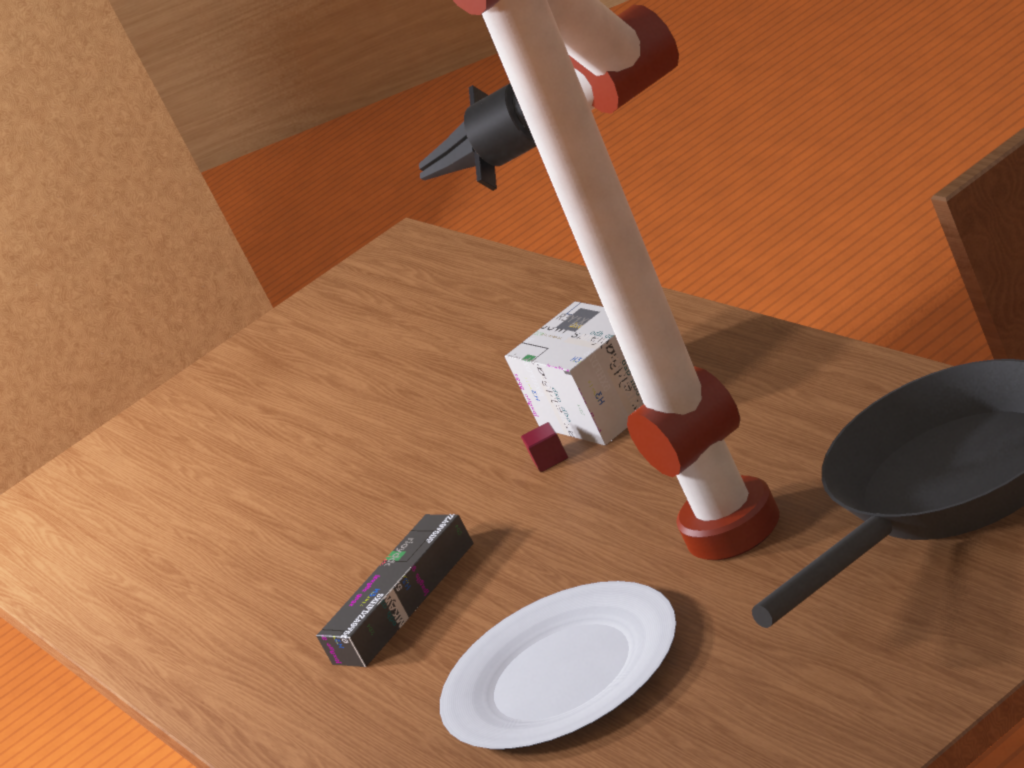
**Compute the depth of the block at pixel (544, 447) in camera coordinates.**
2.64 meters.

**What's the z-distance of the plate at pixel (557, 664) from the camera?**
2.31 meters.

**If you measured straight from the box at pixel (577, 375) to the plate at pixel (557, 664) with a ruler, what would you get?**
0.40 meters.

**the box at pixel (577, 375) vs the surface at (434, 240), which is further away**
The surface at (434, 240).

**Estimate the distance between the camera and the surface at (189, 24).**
5.87 meters.

